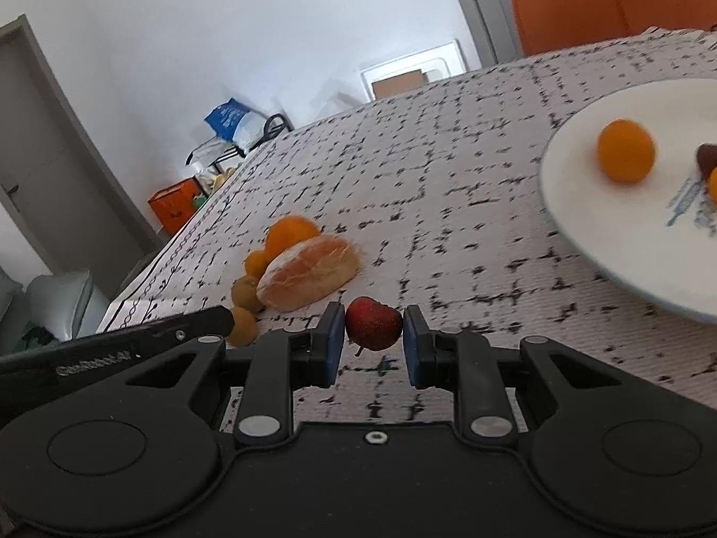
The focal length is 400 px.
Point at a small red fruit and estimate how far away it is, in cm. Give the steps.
Position in the image: (372, 326)
Edges: (362, 347), (381, 304)
Size in pixels = sqrt((381 - 362)**2 + (347 - 304)**2) = 47 px
True size ~ 1.6 cm
Distance = focal length * true size / size in pixels = 400 * 1.6 / 47 = 13.6 cm
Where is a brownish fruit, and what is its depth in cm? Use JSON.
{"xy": [243, 292], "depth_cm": 25.6}
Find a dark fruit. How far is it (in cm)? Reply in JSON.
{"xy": [710, 156], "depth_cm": 16.0}
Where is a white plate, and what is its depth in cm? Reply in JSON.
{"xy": [657, 237], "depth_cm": 16.5}
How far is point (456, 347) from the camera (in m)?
0.09
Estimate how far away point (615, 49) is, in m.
0.37
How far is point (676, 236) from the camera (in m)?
0.16
